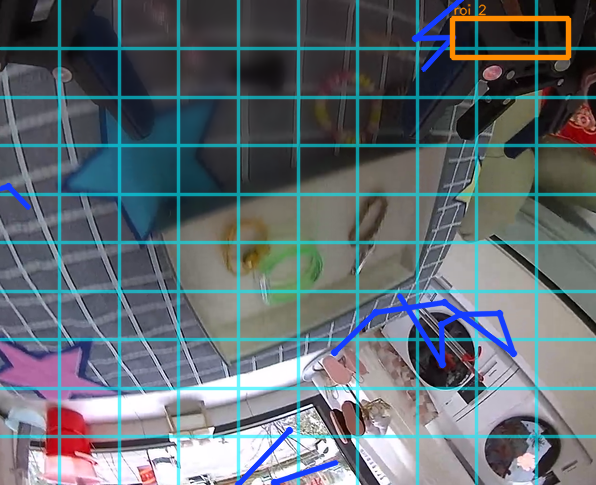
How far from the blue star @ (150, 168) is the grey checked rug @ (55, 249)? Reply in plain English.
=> About 11.1 cm apart.
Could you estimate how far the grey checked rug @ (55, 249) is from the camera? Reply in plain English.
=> Around 18.0 cm.
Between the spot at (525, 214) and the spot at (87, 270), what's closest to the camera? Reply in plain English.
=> That's the spot at (87, 270).
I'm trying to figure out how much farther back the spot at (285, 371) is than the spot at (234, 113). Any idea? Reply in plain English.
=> Roughly 155.5 cm.
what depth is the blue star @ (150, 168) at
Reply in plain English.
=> It's about 18.8 cm away.
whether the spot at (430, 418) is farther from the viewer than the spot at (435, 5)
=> Yes
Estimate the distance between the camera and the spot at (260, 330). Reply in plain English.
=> The spot at (260, 330) sits about 34.4 cm away.
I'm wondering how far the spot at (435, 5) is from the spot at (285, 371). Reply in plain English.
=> They're about 188.7 cm apart.
